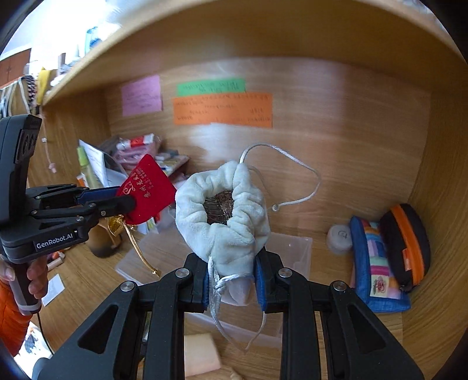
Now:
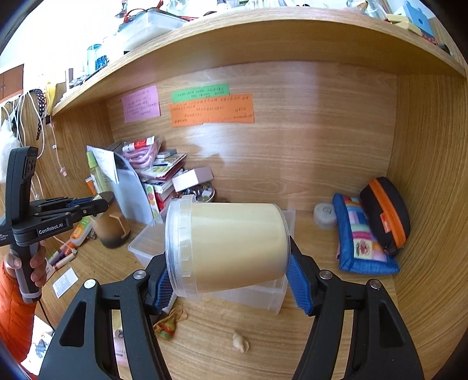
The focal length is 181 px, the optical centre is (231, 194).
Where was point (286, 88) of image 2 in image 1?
[313, 91]
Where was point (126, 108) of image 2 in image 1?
[125, 99]
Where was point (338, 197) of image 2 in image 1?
[356, 221]
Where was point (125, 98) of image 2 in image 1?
[125, 88]
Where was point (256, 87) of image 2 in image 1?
[278, 86]
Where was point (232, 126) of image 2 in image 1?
[246, 129]
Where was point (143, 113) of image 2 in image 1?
[143, 107]
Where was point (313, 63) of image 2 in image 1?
[345, 66]
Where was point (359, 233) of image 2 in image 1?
[378, 268]
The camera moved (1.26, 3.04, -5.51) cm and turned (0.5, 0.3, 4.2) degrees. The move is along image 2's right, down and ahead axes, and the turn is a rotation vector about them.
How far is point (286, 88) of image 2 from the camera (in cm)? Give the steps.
Same point in image 1: (313, 91)
Lens distortion: too large to triangulate
Estimated depth ≈ 29.7 cm
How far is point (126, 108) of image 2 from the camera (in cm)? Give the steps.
Same point in image 1: (125, 99)
Lens distortion: too large to triangulate
Estimated depth ≈ 42.4 cm
